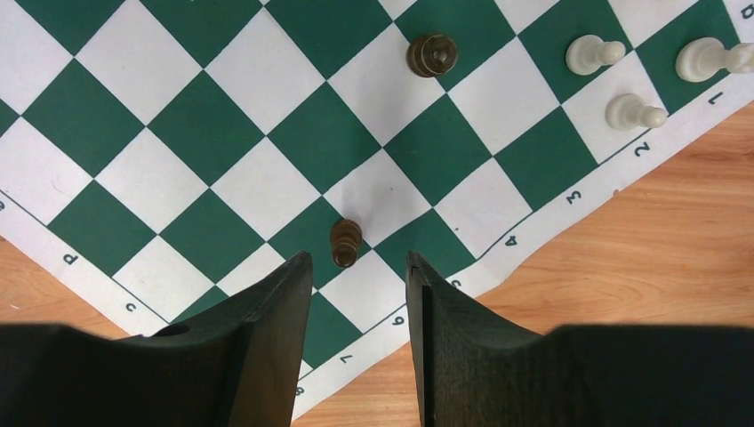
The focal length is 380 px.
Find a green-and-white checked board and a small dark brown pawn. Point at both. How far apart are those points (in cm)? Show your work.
Green-and-white checked board: at (218, 124), depth ~ 16.9 cm
Small dark brown pawn: at (347, 230), depth ~ 18.0 cm
Offset across the image ~ 7.4 cm
Depth offset = 18.0 - 16.9 = 1.1 cm
Total distance = sqrt(offset across the image**2 + depth offset**2) = sqrt(7.4**2 + 1.1**2) = 7.5 cm
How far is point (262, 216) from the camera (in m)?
0.185
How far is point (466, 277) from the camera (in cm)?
19.9
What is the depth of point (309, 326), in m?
0.208
